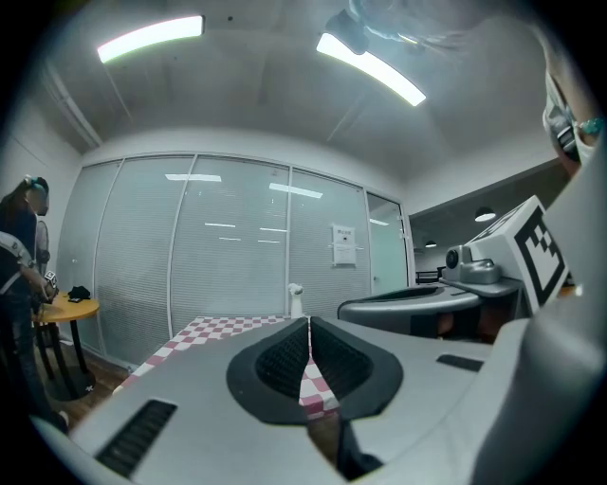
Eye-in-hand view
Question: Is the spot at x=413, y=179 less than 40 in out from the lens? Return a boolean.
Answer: false

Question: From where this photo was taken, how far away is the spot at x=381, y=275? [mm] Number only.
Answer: 1814

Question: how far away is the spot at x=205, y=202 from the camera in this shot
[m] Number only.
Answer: 1.197

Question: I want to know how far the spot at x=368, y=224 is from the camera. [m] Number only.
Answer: 1.822

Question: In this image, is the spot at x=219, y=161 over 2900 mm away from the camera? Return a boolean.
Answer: false

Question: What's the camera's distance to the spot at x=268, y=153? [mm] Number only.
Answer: 1510

